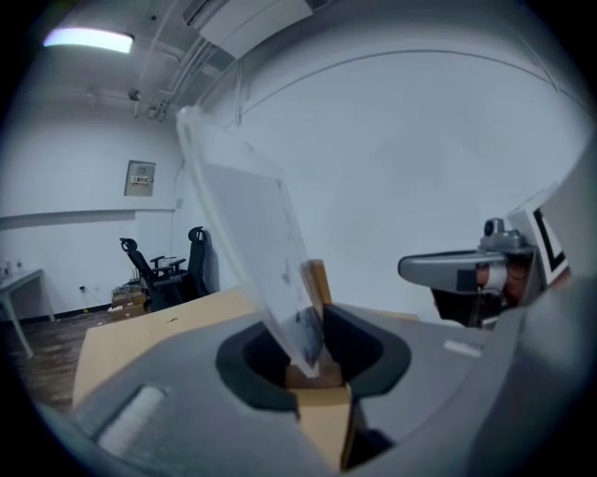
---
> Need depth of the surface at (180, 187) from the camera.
71 in.
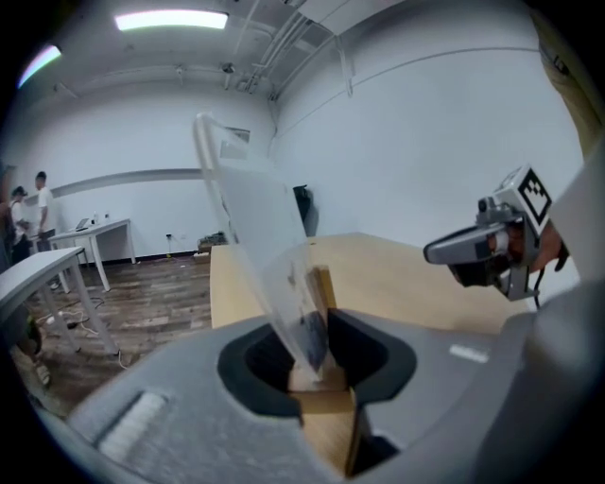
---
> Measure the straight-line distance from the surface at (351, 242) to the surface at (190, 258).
99 in.
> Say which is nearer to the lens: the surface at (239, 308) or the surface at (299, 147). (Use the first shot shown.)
The surface at (239, 308).
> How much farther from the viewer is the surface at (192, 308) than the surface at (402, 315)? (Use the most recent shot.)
31 in.
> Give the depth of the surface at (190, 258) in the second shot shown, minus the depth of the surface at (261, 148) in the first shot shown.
45 in.
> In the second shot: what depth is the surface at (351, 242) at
31 in.
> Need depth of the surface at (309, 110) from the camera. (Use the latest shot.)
56 in.
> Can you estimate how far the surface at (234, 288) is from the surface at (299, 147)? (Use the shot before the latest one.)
36 in.
